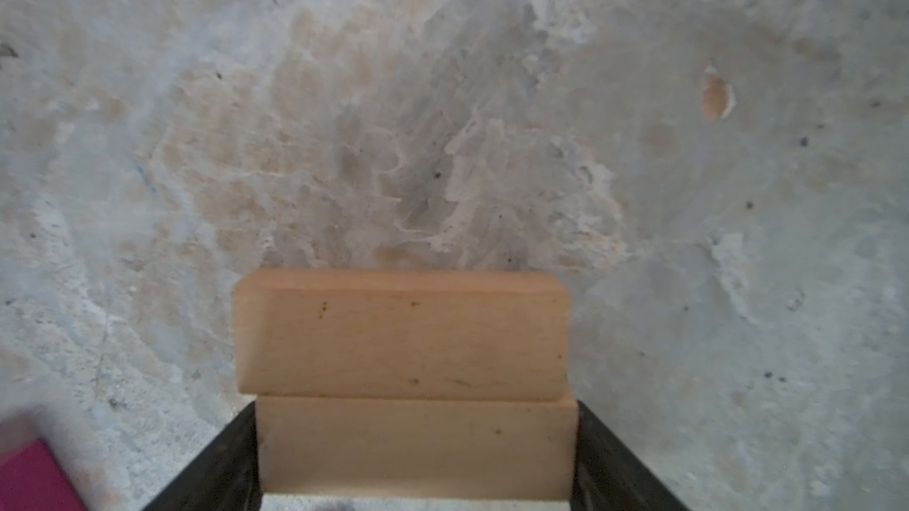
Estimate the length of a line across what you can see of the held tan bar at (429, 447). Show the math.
True size: about 7.3 cm
Edges: (259, 450), (574, 446)
Size in pixels = sqrt((574 - 259)^2 + (450 - 446)^2) = 315 px
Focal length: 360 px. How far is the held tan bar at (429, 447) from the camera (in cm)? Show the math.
Distance from the camera = focal length * true size / size in pixels = 360 * 7.3 / 315 = 8.3 cm
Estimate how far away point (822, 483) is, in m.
0.099
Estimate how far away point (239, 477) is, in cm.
7.7
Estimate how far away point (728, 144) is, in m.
0.087
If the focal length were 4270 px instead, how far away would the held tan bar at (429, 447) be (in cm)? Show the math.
Distance from the camera = focal length * true size / size in pixels = 4270 * 7.3 / 315 = 99.0 cm
